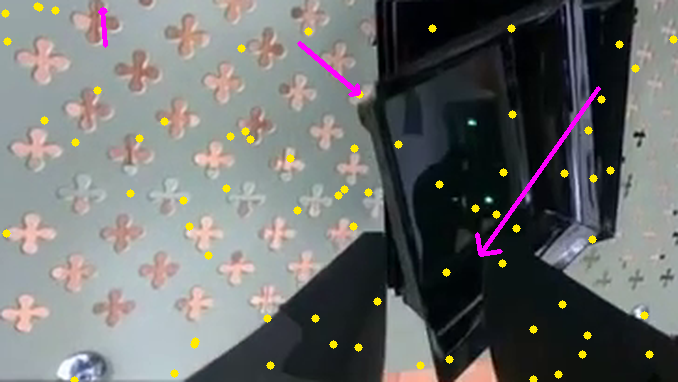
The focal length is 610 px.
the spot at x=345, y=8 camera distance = 127 mm.
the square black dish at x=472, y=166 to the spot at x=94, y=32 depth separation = 21 mm.
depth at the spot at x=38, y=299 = 118 mm.
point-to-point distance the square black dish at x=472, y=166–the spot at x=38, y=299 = 90 mm.
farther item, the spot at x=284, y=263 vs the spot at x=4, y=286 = The spot at x=284, y=263.
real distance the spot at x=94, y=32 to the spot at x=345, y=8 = 49 mm.
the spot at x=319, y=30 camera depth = 126 mm.
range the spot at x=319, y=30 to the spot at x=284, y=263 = 52 mm.
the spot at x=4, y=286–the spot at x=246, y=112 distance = 54 mm.
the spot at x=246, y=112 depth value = 125 mm.
